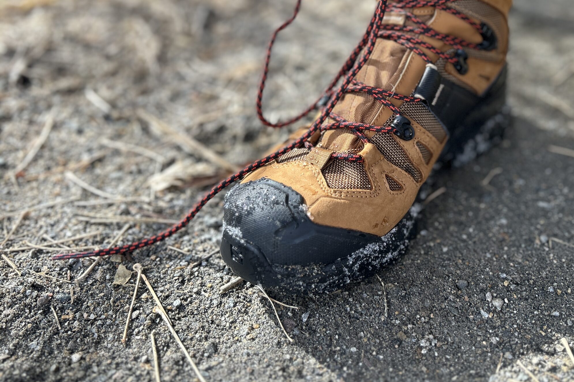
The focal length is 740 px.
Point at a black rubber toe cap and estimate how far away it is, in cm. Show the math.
Pixel: (278, 232)
Endpoints: (223, 221), (379, 239)
Span in the image = √((379 − 223)² + (239 − 221)²) = 157 px
Real span ≈ 9.9 cm
Distance = focal length × real span / span in the image = 740 × 9.9 / 157 = 46.7 cm
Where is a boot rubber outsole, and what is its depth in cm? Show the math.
Pixel: (385, 246)
Endpoints: (263, 285), (509, 119)
Span in the image = √((509 − 263)² + (285 − 119)²) = 297 px
Real span ≈ 20.0 cm
Distance = focal length × real span / span in the image = 740 × 20.0 / 297 = 49.8 cm
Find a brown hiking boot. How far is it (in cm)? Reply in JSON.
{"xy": [386, 102], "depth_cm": 51.5}
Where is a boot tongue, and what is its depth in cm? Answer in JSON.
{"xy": [385, 48], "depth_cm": 53.6}
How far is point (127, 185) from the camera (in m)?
0.594
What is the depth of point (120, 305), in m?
0.488
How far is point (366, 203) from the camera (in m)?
0.485
